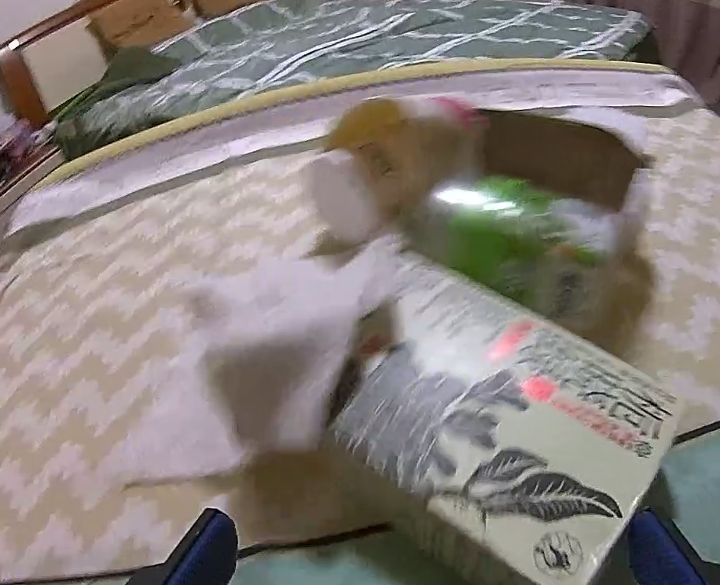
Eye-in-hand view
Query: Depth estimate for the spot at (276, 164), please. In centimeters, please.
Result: 33.7 centimeters, roughly.
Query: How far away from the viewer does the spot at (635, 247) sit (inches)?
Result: Depth: 8.6 inches.
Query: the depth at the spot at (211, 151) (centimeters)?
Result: 37.4 centimeters from the camera.
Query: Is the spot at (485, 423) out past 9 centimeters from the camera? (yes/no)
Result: yes
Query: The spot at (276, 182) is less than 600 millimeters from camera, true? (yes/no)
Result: yes
